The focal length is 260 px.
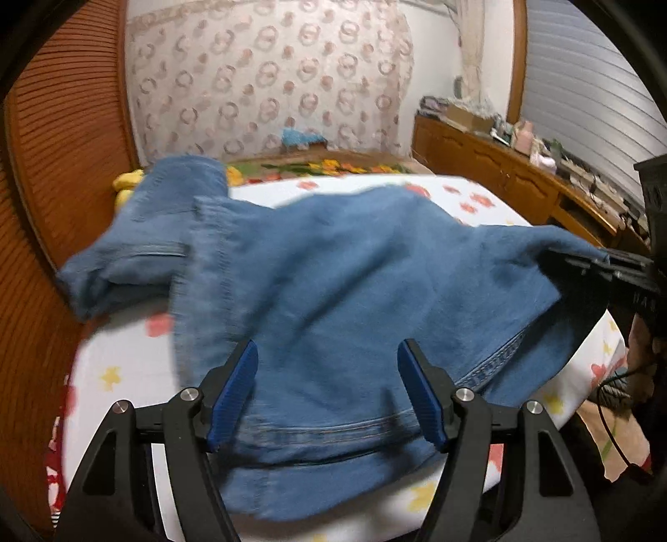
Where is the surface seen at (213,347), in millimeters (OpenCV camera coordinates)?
(-60, 35, 124)

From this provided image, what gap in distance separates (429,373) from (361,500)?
9.6cm

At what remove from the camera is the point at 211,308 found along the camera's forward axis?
0.445ft

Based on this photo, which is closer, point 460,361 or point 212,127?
point 460,361

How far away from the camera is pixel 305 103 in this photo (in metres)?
1.573

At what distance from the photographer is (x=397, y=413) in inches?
4.40

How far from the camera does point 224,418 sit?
0.232 ft

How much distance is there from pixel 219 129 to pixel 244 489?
2036mm

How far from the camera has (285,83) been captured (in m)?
1.436

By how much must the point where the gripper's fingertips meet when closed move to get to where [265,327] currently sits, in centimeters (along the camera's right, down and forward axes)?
(-3.4, -0.9, 0.8)

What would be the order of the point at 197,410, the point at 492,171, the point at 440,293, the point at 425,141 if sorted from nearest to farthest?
the point at 197,410 → the point at 440,293 → the point at 492,171 → the point at 425,141

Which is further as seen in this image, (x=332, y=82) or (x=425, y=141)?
(x=425, y=141)

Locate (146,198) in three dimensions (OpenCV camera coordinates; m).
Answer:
(-0.239, -0.109, 0.268)

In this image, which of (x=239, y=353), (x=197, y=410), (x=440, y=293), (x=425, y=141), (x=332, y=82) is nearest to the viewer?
(x=197, y=410)

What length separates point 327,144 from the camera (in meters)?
1.713

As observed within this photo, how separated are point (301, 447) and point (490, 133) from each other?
2.013 meters

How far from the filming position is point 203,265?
14.8 centimetres

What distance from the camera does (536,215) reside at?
99.5 cm

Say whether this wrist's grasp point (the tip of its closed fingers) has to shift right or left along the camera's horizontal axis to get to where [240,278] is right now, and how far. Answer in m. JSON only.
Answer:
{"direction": "left", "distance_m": 0.051}

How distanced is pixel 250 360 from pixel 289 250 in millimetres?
78

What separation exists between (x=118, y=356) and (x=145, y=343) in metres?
0.032

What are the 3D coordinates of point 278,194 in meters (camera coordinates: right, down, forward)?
(-0.073, -0.128, 0.366)

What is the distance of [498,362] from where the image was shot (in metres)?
0.122

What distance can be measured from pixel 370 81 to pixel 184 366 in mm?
2157

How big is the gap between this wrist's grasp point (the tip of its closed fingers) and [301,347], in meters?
0.014

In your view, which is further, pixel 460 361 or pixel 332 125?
pixel 332 125

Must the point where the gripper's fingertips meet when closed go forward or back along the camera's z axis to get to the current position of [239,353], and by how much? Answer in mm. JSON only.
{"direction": "back", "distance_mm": 32}
